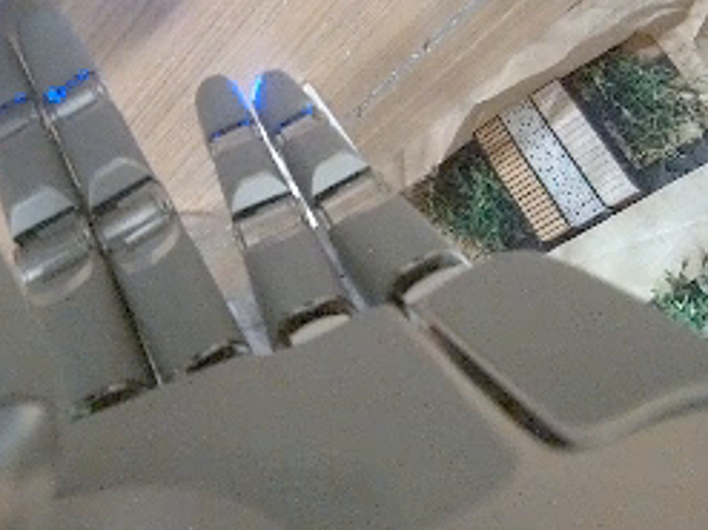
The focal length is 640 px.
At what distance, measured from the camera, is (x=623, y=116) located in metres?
0.642

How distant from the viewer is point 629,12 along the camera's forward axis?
0.638 metres

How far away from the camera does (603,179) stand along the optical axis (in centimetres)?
65.1

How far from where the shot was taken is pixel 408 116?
589 mm

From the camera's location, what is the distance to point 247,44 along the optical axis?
254 mm

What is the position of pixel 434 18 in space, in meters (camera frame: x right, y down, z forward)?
(0.044, -0.136, 0.394)

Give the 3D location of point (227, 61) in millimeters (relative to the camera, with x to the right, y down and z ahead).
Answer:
(-53, -77, 256)

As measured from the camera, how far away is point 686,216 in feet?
2.091

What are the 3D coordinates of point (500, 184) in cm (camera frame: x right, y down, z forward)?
(13.4, -7.5, 68.1)

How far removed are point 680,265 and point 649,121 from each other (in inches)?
4.64

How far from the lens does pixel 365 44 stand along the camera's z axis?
1.155 feet

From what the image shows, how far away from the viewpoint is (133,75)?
21.3 centimetres

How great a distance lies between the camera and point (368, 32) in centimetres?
33.9
